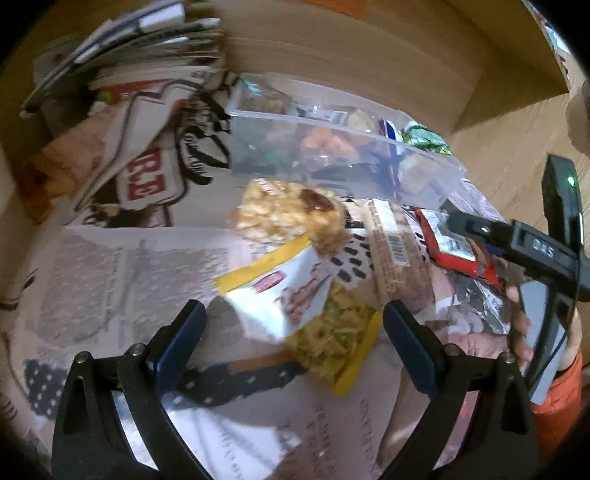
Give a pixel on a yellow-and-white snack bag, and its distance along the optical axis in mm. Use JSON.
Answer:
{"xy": [306, 310], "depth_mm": 121}

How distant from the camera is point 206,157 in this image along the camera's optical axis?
0.206m

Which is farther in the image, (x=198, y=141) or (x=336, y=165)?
(x=198, y=141)

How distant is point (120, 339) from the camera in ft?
0.290

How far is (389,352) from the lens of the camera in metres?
0.123

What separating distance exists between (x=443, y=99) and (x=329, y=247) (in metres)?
0.452

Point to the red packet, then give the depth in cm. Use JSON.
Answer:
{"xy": [454, 244], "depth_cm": 16.5}

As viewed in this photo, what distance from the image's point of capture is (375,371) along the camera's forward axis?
0.114 m

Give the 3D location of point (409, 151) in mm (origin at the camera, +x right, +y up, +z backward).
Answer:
(104, 79, -176)

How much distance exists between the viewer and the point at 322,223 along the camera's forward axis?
0.480 ft

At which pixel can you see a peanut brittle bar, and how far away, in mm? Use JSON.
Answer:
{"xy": [288, 218], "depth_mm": 143}

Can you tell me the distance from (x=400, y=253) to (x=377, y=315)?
51 mm

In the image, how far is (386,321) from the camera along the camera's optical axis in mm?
104

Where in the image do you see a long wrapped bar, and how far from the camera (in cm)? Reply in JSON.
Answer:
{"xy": [395, 255], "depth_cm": 15.1}

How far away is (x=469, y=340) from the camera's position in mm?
136

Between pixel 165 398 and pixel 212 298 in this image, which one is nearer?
pixel 165 398

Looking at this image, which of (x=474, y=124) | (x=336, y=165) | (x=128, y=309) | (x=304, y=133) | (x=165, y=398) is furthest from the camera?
(x=474, y=124)

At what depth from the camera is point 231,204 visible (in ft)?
0.581

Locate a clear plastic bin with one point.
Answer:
(332, 155)

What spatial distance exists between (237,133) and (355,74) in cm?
29.1

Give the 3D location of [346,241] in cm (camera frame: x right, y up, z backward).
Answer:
(4.2, -0.2, -18.1)

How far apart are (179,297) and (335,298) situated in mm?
92
